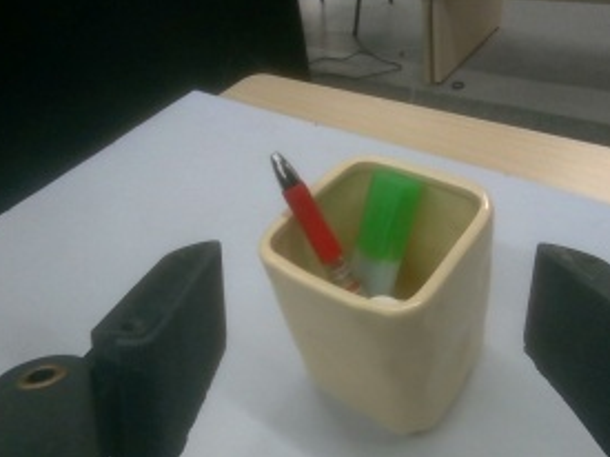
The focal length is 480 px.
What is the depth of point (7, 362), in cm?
33.2
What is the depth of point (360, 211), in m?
0.26
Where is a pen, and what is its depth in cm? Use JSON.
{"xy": [302, 202], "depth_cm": 21.4}
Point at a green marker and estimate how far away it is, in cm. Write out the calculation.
Location: (393, 198)
Edge pixels: (363, 228), (406, 240)
Size in pixels = √((406 − 363)² + (240 − 228)²) = 45 px
Physical size ≈ 2.1 cm
Depth = focal length × physical size ÷ size in pixels = 480 × 2.1 ÷ 45 = 22.4 cm
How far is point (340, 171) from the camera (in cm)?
23.9
